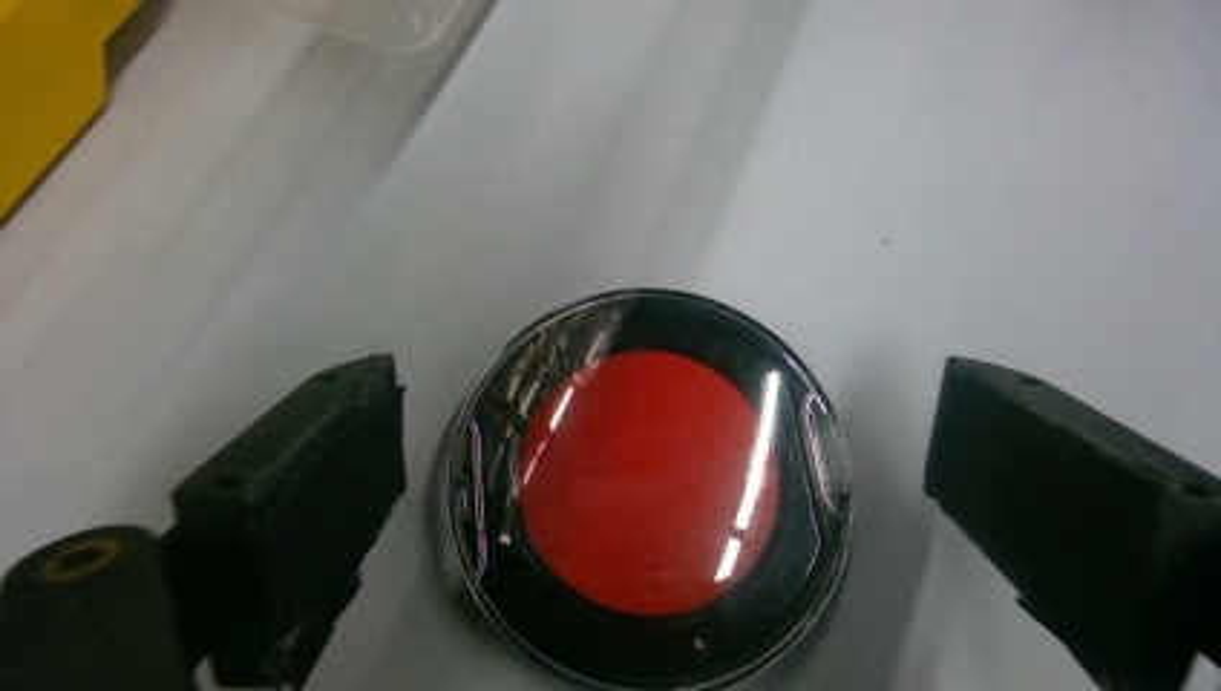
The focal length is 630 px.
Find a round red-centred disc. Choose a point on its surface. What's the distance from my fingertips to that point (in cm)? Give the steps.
Where the fingertips would meet: pixel (667, 381), depth: about 11.2 cm
Round red-centred disc: pixel (649, 479), depth: about 9.8 cm
Ahead = object depth - fingertip depth = 9.8 - 11.2 = -1.4 cm
Right of the fingertips: about -0.4 cm
Down from the fingertips: about 1.5 cm
Total distance = sqrt(ahead^2 + right^2 + down^2) = sqrt((-1.4)^2 + (-0.4)^2 + 1.5^2) = 2.1 cm
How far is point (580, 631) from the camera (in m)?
0.09
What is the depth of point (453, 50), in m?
0.14
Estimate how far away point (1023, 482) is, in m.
0.07
